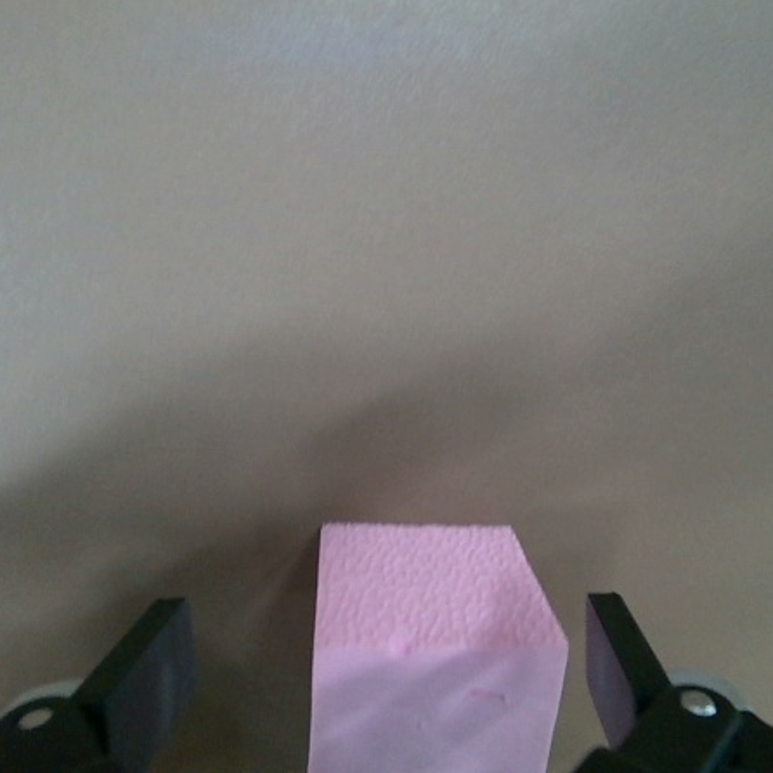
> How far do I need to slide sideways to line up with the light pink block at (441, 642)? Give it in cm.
Right by 1.2 centimeters
